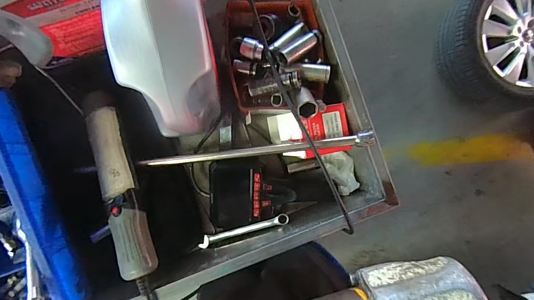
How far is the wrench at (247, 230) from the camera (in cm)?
56.6
